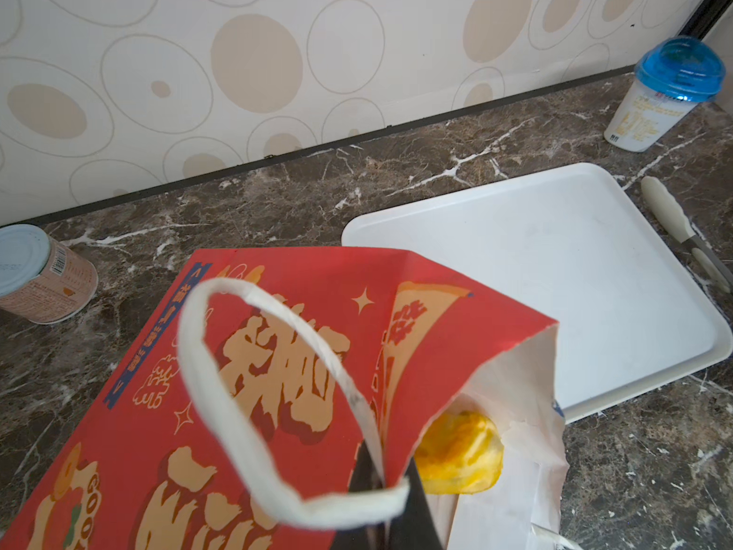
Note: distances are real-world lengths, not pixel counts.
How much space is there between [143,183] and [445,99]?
46.3 cm

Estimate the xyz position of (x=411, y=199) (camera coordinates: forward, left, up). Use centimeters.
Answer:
(41.9, -6.1, 9.3)

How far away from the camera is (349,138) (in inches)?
18.81

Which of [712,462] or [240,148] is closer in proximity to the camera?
[712,462]

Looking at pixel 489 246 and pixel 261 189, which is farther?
pixel 261 189

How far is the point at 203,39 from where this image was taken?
13.86 inches

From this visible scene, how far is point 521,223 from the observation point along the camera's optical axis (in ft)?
1.295

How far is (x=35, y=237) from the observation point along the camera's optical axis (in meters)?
0.326

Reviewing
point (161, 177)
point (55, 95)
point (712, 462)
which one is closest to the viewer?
point (712, 462)

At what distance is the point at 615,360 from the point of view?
1.041ft

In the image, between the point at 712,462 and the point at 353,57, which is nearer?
the point at 712,462

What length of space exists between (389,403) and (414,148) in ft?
1.427

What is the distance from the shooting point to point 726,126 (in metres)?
0.476

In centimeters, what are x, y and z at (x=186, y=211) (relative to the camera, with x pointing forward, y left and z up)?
(41.4, 22.6, 7.5)

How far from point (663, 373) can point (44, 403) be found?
2.010 ft

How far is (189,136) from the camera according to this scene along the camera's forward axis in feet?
1.399

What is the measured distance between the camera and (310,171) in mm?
443

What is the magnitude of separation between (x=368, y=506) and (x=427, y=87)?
20.95 inches

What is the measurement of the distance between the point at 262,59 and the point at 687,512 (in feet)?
1.998

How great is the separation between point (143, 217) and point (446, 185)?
391 millimetres

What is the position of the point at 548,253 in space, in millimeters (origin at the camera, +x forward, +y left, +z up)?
(374, -224, 25)

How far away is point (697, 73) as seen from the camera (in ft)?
1.183

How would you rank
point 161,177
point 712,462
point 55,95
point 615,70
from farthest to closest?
point 615,70 → point 161,177 → point 55,95 → point 712,462
